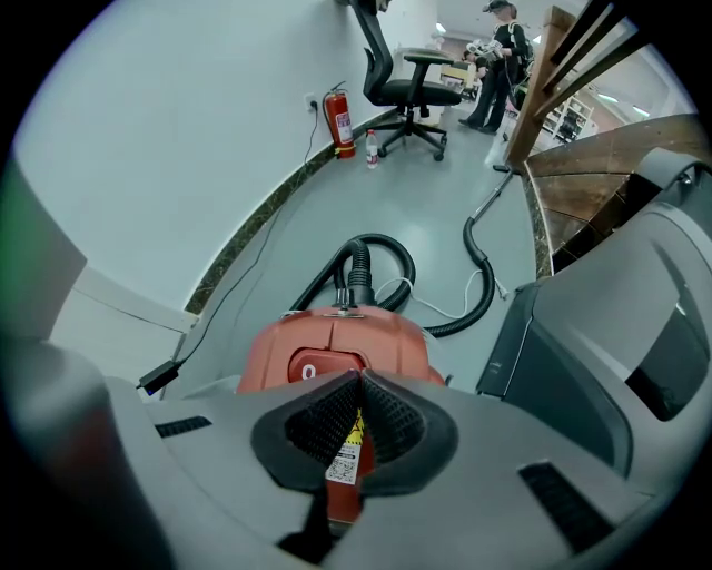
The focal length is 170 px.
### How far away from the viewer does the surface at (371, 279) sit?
12.7 inches

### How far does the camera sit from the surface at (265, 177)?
27.7 inches

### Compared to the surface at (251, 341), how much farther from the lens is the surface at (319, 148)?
12.9 inches

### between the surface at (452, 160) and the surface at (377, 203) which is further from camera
The surface at (452, 160)

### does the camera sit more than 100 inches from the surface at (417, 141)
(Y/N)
N

